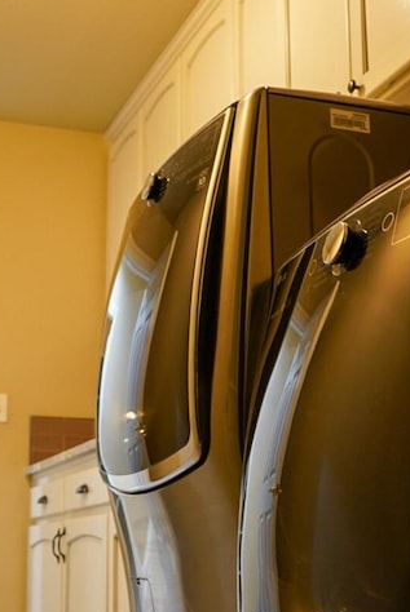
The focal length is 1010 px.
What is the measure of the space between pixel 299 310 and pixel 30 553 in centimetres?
267

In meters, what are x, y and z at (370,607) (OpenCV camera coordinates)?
(0.17, 0.32, 1.05)

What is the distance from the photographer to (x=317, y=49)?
2.29 metres

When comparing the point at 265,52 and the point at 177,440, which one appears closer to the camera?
the point at 177,440

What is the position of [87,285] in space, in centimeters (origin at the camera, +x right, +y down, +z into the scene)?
(-48, -8, 414)

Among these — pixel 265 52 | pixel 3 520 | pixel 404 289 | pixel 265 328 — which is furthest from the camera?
pixel 3 520

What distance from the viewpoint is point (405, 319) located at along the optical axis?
110cm

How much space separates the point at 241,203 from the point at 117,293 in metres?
0.46

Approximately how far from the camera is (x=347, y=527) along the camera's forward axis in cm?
111

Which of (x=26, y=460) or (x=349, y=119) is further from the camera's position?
(x=26, y=460)

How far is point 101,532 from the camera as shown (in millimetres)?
2887

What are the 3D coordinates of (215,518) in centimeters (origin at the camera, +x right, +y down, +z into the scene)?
(2, 33, 154)

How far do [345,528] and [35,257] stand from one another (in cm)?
312

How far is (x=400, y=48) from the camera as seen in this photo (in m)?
1.95

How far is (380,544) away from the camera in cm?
105

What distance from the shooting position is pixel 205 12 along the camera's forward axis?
324 cm

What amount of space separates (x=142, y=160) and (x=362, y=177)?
2.11 m

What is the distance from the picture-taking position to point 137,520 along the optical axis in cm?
179

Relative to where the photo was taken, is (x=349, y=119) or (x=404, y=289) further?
(x=349, y=119)

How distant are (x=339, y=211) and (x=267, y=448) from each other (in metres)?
0.53

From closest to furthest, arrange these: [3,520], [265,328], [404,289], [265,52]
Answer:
[404,289] → [265,328] → [265,52] → [3,520]

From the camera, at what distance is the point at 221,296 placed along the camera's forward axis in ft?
5.19

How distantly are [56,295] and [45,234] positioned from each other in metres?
0.25
